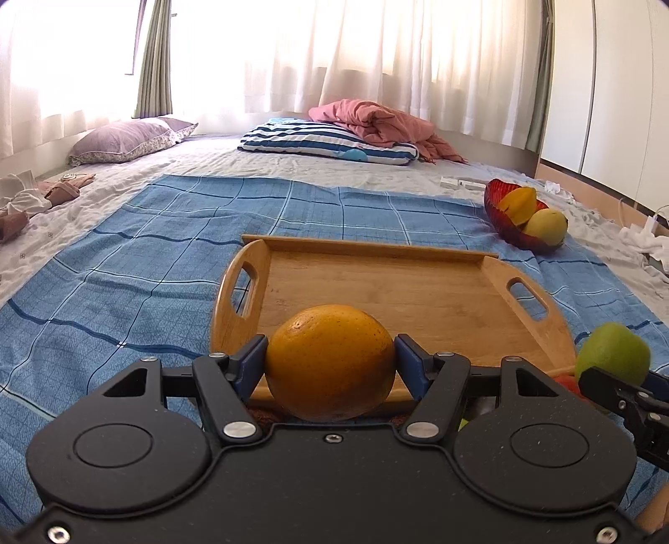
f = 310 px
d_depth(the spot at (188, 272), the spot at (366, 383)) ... 218 mm.
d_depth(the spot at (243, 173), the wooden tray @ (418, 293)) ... 468 mm.
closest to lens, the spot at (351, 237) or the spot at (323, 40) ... The spot at (351, 237).
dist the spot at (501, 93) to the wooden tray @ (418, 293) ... 1774 mm.
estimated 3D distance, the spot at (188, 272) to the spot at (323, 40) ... 1542 mm.
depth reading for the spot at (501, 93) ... 1461 mm.
